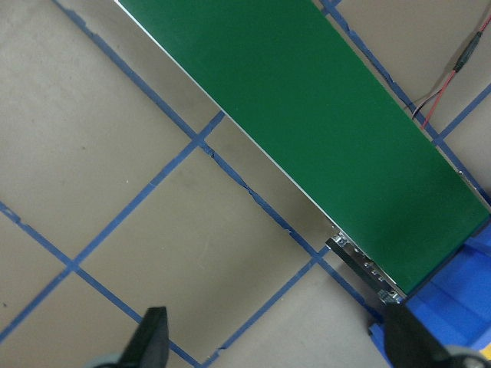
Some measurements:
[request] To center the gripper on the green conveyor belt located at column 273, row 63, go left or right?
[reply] right
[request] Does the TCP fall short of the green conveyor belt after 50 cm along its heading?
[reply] no
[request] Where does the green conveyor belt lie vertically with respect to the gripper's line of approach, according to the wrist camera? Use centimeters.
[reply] up 16.4 cm
